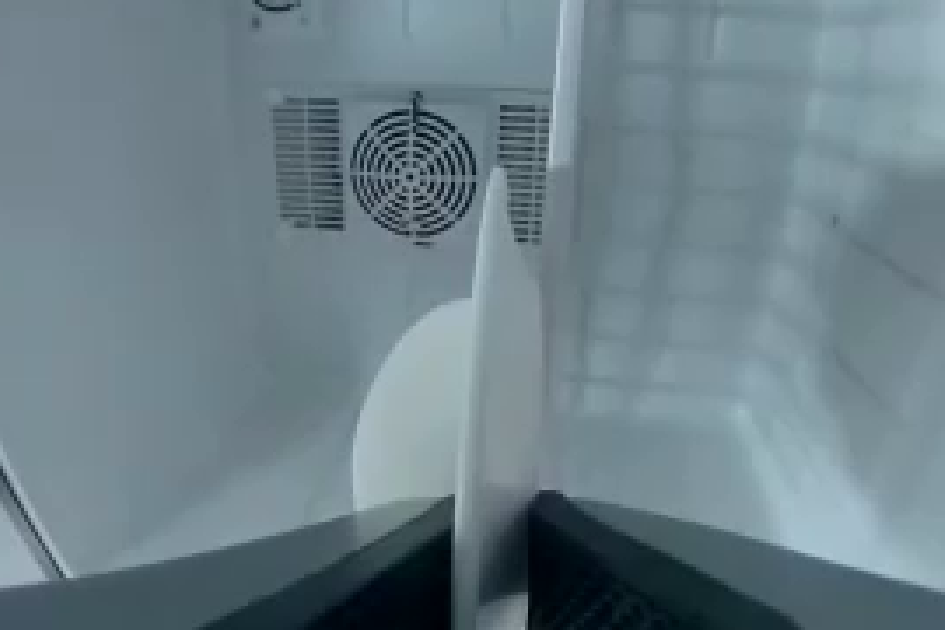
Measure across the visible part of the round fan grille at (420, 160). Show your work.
Physical span ≈ 7.4 cm
Endpoints: (389, 224), (440, 121)
Span in the image = √((440 - 389)² + (224 - 121)²) = 115 px
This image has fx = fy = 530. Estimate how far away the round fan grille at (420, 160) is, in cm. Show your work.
Distance = focal length × physical span / span in the image = 530 × 7.4 / 115 = 34.1 cm
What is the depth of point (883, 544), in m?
0.196
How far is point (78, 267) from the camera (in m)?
0.219
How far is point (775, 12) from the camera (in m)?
0.273
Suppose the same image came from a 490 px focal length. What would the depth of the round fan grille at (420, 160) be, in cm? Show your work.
Distance = focal length × physical span / span in the image = 490 × 7.4 / 115 = 31.5 cm
